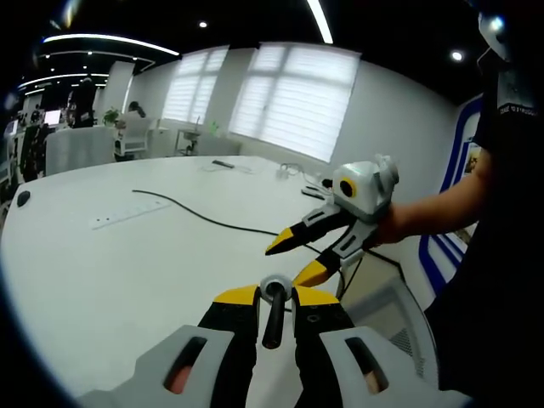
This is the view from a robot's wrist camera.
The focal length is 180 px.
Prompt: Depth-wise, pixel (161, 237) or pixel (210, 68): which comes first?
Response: Pixel (161, 237)

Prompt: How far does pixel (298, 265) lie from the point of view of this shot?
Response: About 18.5 in

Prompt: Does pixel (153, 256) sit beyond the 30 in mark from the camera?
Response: No

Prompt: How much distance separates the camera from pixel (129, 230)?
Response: About 14.1 in

